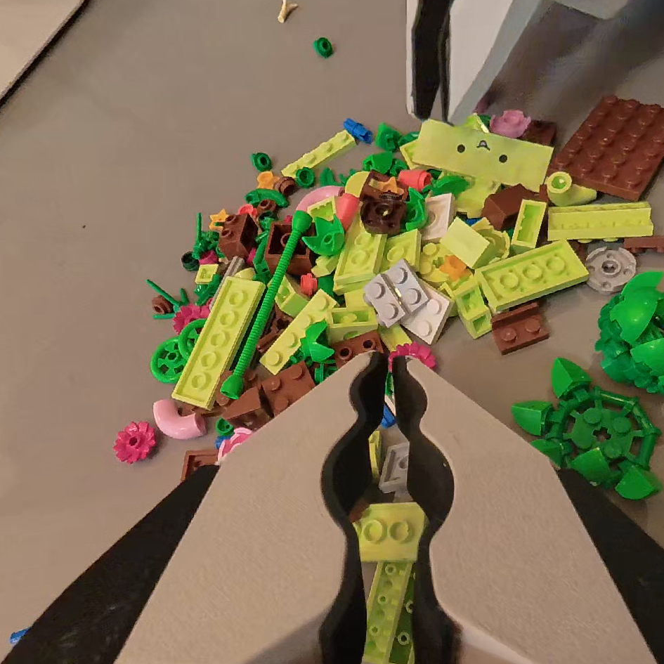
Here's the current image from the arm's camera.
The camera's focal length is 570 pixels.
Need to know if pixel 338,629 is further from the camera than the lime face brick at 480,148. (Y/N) N
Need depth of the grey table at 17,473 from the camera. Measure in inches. ~8.4 inches
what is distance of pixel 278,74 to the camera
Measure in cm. ~29.1 centimetres
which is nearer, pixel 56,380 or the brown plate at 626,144 the brown plate at 626,144
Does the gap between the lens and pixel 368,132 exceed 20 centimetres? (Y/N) Y
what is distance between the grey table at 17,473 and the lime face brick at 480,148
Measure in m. ~0.202 metres
